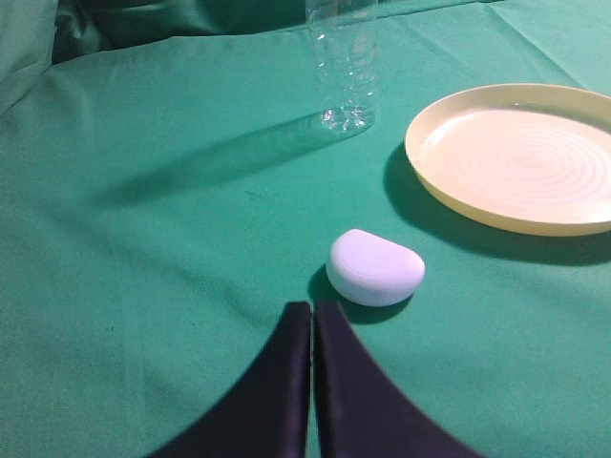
Can you tell how far pixel (559, 138) is from the camera? The camera is 371 millimeters from pixel (559, 138).
Give me the range from the camera to pixel (309, 104). Looks like 493 millimeters.
Distance of pixel (158, 176) from the lens? About 436 millimeters from the camera.
How far does the camera sit from pixel (74, 22)? About 677 millimeters from the camera.
